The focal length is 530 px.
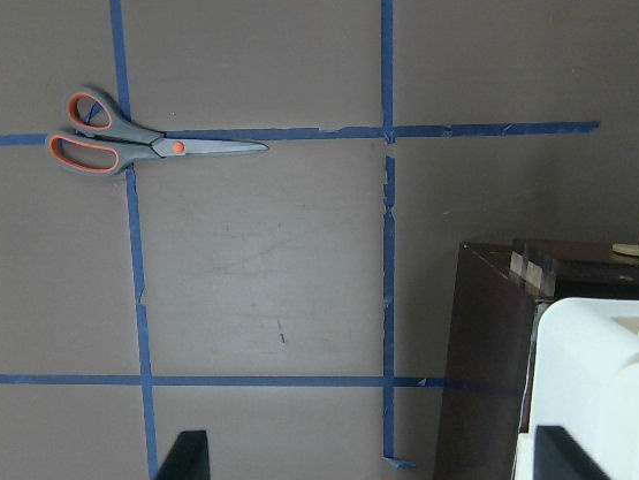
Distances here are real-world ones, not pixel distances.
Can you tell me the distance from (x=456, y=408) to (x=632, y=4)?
37.6 centimetres

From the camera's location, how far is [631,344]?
246mm

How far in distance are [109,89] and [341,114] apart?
212mm

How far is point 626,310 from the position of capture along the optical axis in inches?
10.90

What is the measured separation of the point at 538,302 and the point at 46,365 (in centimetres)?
47.4

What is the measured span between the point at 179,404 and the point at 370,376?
0.195 m

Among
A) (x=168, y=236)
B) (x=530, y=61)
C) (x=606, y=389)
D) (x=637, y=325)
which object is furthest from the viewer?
(x=168, y=236)

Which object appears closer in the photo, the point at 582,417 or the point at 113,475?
the point at 582,417

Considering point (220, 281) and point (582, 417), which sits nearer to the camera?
point (582, 417)

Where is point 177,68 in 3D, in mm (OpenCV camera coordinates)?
(-127, -154, 483)

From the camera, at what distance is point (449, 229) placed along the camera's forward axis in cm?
48.9

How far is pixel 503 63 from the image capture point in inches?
18.20

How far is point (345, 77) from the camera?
1.553ft

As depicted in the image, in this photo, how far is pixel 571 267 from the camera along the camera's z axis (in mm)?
304

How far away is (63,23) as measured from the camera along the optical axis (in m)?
0.483

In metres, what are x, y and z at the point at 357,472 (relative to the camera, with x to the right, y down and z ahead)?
(0.038, 0.236, 0.535)

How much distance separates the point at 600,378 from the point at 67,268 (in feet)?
1.536

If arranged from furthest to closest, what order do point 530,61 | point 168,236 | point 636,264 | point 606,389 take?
point 168,236
point 530,61
point 636,264
point 606,389

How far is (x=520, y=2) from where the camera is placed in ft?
1.487

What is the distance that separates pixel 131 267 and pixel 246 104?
19.2cm

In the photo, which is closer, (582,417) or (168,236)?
(582,417)

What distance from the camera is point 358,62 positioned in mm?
470

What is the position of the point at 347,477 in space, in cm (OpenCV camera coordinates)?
(2.8, 24.1, 53.7)
